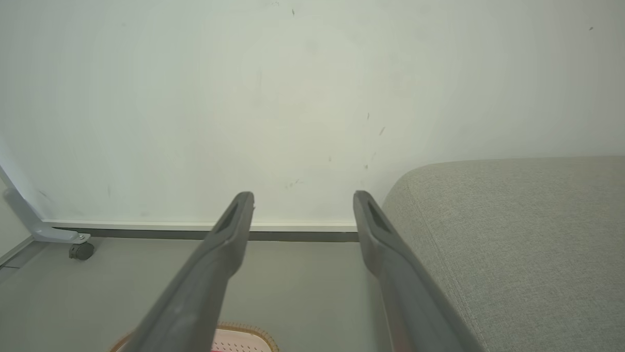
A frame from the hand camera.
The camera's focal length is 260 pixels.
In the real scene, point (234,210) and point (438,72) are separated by 0.537 m, point to point.
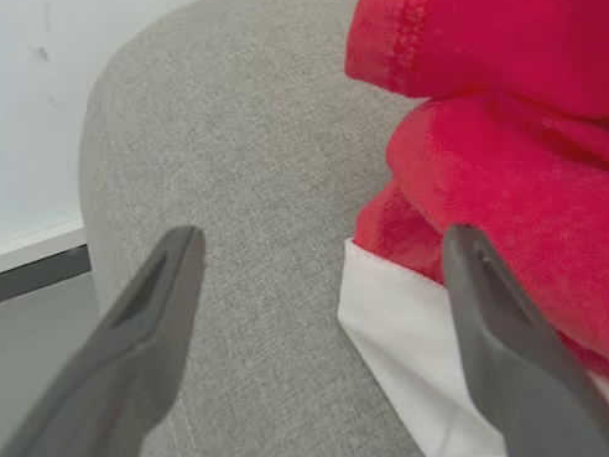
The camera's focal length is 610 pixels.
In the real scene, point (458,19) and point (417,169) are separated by 0.036 m, point to point.
